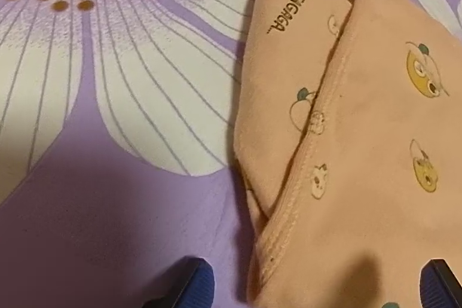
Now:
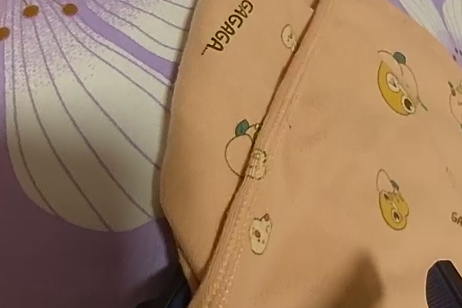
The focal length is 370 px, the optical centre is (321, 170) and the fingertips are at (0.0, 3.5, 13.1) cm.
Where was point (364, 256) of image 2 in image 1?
[403, 211]
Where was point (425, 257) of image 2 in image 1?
[453, 218]
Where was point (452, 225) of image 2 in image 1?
out of view
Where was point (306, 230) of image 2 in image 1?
[356, 182]
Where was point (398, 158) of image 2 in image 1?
[427, 132]
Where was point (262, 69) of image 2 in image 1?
[314, 49]
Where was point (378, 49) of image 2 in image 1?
[405, 40]
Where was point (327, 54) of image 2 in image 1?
[365, 40]
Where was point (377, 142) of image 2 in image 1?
[409, 117]
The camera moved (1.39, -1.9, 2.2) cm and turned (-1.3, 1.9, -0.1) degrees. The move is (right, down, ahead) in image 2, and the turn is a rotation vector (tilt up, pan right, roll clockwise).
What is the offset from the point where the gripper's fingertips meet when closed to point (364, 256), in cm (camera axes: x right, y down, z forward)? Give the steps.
Match in image 1: (403, 211)
Lens distortion: small
With the camera's turn undone = (403, 211) rotated by (1.3, -1.9, 0.1) degrees = (390, 202)
Shift in y = 202 - 256 = -54 px
Pixels from centre = 202 - 170 = 32 px
Depth = (focal length · move down - pixels from centre · move ahead) / shift = (370 · (-1.9) - 32 · 2.2) / (-54) = (-703 - 70.4) / (-54) = -773.4 / (-54) = 14.3 cm
Right of the camera = (x - centre x) · depth / focal length = (364 - 321) · 14.3 / 370 = 1.7 cm
Down from the camera = (y - centre y) · depth / focal length = (256 - 170) · 14.3 / 370 = 3.3 cm
Offset = (right, down, depth) - fingertips = (1.7, 3.3, 14.3) - (0.0, 3.5, 13.1) = (1.7, -0.2, 1.2) cm
Would the fingertips close on that exact spot? maybe
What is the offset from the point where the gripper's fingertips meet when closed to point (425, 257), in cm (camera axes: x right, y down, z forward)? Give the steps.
Match in image 1: (453, 218)
Lens distortion: small
With the camera's turn undone = (453, 218) rotated by (1.3, -1.9, 0.1) degrees = (439, 209)
Shift in y = 209 - 257 = -48 px
Pixels from centre = 209 - 170 = 39 px
Depth = (focal length · move down - pixels from centre · move ahead) / shift = (370 · (-1.9) - 39 · 2.2) / (-48) = (-703 - 85.8) / (-48) = -788.8 / (-48) = 16.4 cm
Right of the camera ≈ 4.8 cm
Down from the camera ≈ 4.1 cm
Offset = (right, down, depth) - fingertips = (4.8, 4.1, 16.4) - (0.0, 3.5, 13.1) = (4.8, 0.6, 3.3) cm
Would the fingertips close on that exact spot? no
